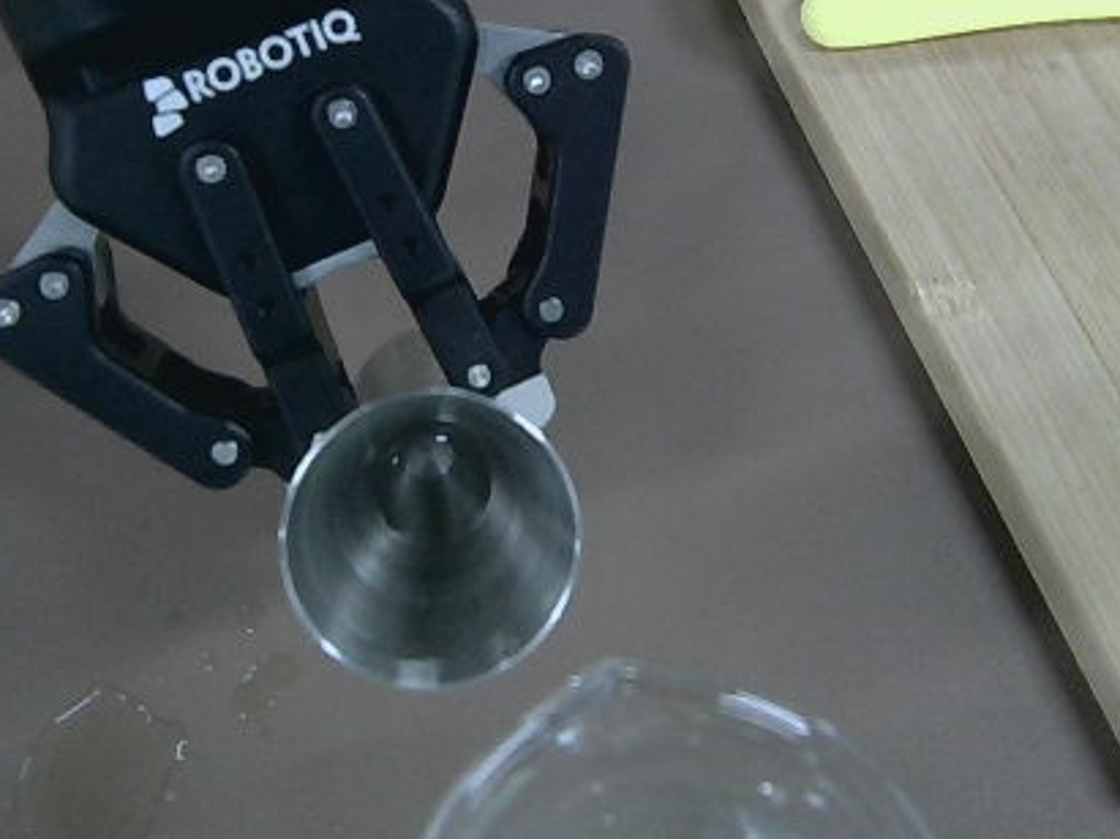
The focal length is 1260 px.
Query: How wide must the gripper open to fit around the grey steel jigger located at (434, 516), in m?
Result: 0.050
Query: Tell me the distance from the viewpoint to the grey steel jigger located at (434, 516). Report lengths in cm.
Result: 22.9
